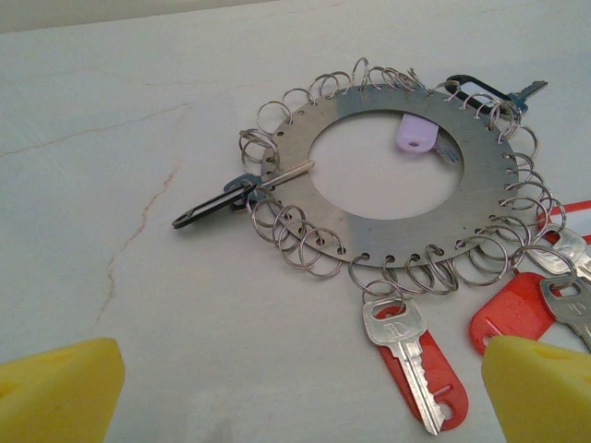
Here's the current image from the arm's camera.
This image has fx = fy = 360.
[INFO] lens-to-spot at <522, 191> distance: 19.0 centimeters.
[INFO] the spot at <476, 365> depth from viewpoint: 14.1 centimeters.
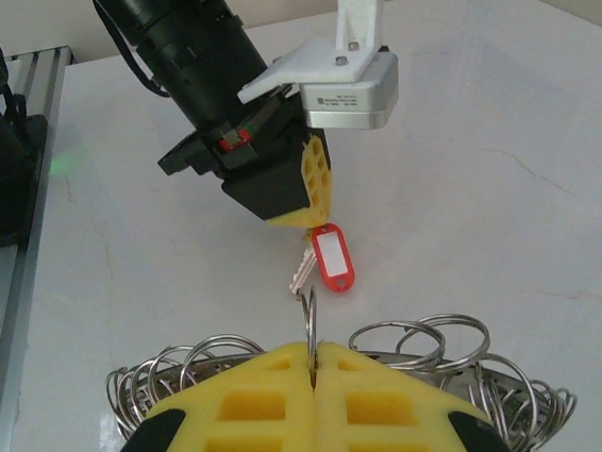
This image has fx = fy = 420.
[INFO] lens-to-spot at <16, 210> distance: 35.8 centimeters.
[INFO] the spot at <289, 260> depth from viewpoint: 31.1 centimeters.
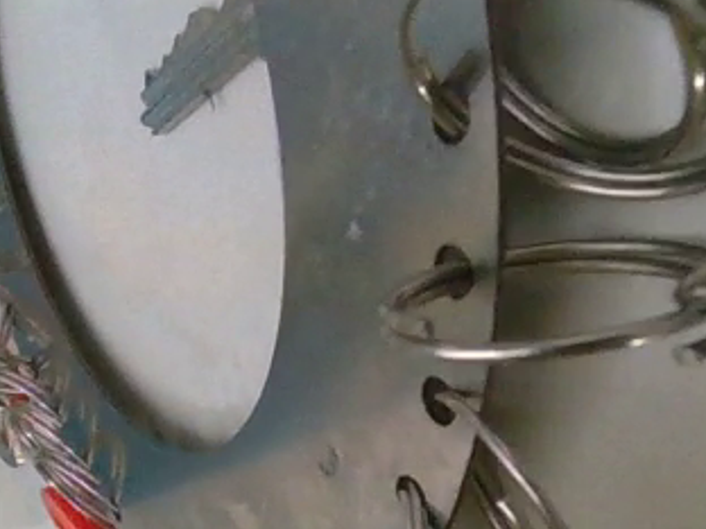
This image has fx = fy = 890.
[INFO] lens-to-spot at <519, 191> distance: 7.1 centimeters.
[INFO] the spot at <383, 496> depth from viewpoint: 8.2 centimeters.
